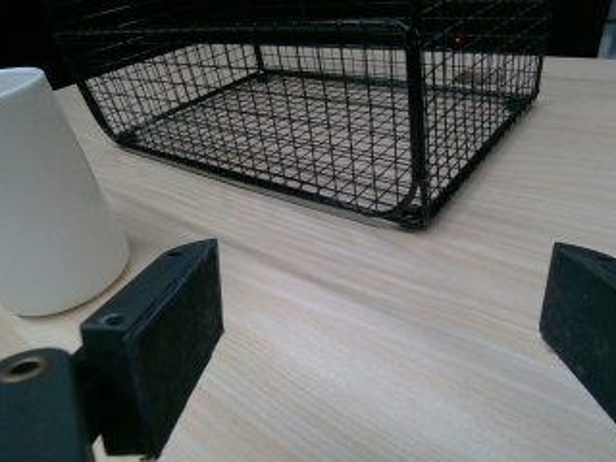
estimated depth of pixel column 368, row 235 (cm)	22.8
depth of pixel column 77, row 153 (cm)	20.6
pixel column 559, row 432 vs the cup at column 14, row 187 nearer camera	pixel column 559, row 432
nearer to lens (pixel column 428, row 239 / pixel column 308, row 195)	pixel column 428, row 239
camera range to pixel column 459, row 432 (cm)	13.4
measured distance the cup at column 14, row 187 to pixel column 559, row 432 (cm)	22.2
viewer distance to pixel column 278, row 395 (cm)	15.9
